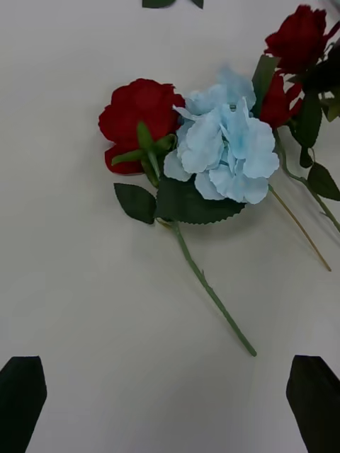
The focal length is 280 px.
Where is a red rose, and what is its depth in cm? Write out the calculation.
Pixel: (151, 102)
Edges: (105, 157), (167, 84)
Apparent span = √((167 - 105)² + (157 - 84)²) = 96 px
True span ≈ 9.4 cm
Depth = focal length · true span / apparent span = 280 · 9.4 / 96 = 27.4 cm
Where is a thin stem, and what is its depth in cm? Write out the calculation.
Pixel: (175, 227)
Edges: (171, 224), (250, 353)
Apparent span = √((250 - 171)² + (353 - 224)²) = 151 px
True span ≈ 16.8 cm
Depth = focal length · true span / apparent span = 280 · 16.8 / 151 = 31.2 cm
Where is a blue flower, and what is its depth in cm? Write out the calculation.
Pixel: (217, 136)
Edges: (181, 126), (274, 145)
Apparent span = √((274 - 181)² + (145 - 126)²) = 95 px
True span ≈ 9.1 cm
Depth = focal length · true span / apparent span = 280 · 9.1 / 95 = 26.8 cm
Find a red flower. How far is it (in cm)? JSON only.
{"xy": [301, 39], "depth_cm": 31.1}
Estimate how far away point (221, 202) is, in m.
0.270
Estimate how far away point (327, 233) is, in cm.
38.9
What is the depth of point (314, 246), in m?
0.375
